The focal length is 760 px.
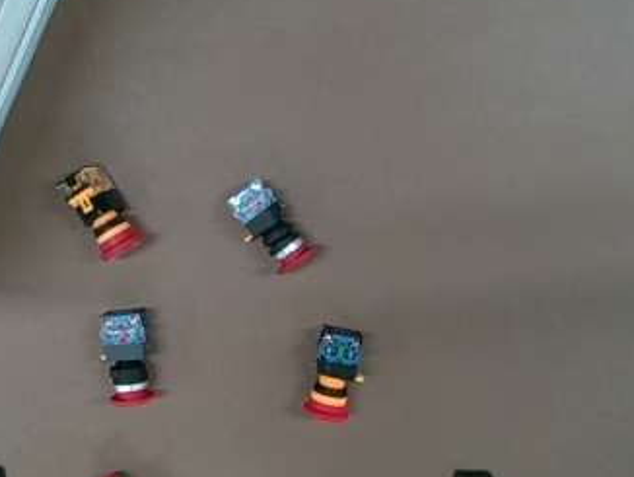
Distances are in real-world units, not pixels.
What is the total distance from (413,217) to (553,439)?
236 mm

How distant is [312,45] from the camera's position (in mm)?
626

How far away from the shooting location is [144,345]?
627 mm

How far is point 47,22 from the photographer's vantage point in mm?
610

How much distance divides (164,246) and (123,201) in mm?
51

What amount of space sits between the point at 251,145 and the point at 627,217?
0.33m

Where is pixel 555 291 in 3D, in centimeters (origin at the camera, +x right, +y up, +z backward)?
(20.6, -4.5, -66.5)

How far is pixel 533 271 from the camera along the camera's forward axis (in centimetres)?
66.2

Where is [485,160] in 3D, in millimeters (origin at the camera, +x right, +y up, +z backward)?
(142, 66, -648)

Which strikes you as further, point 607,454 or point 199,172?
point 607,454

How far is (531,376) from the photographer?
0.67 m

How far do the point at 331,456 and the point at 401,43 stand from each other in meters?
0.36

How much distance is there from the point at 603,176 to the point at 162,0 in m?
0.40

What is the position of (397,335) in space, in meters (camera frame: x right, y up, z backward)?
(0.069, -0.084, -0.661)

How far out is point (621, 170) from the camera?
656mm

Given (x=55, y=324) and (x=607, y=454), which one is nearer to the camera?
(x=55, y=324)

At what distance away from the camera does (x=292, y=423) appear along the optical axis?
66.5 cm

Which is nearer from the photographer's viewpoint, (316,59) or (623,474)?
(316,59)

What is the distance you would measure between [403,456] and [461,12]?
386 mm

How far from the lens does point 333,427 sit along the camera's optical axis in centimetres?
66.8

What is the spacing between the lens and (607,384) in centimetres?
67.9
